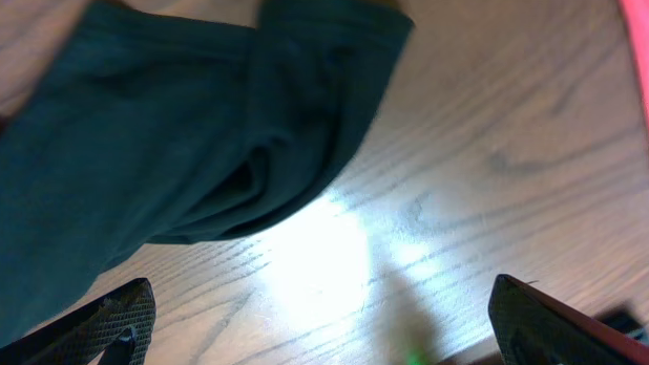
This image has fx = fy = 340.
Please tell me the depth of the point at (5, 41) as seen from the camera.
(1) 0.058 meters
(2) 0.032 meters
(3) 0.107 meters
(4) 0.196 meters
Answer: 4
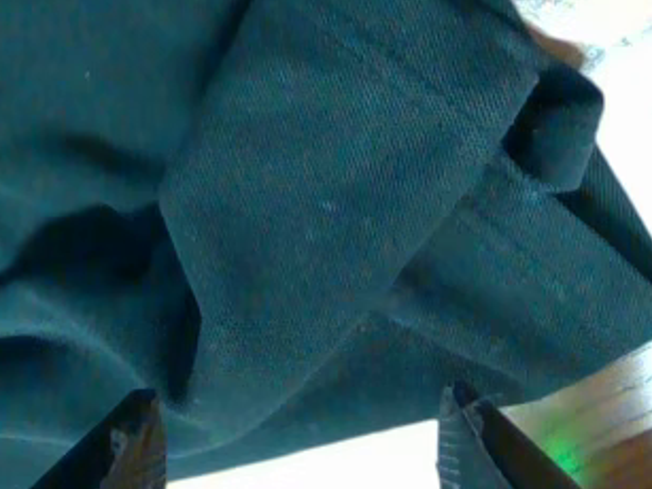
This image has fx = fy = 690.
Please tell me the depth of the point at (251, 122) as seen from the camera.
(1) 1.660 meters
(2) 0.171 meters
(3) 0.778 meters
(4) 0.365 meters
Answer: 2
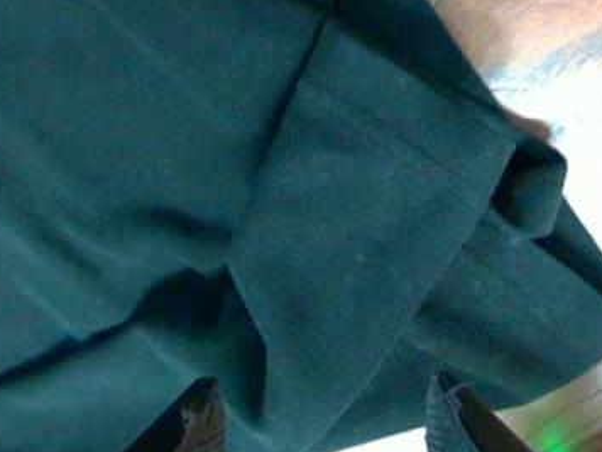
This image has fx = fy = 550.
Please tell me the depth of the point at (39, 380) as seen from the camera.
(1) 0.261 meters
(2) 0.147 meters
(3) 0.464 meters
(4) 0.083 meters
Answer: 1
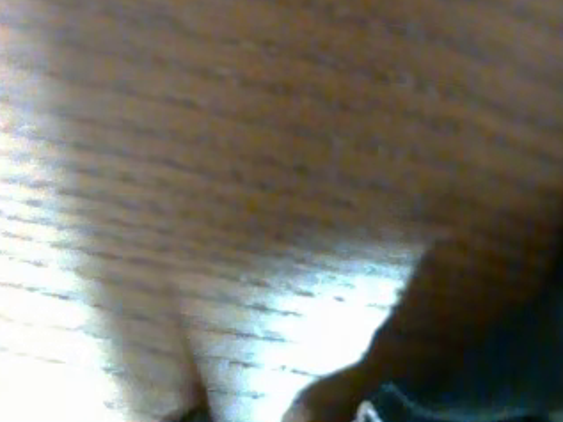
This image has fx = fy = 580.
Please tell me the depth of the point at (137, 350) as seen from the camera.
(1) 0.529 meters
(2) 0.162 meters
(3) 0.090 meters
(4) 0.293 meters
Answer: 3
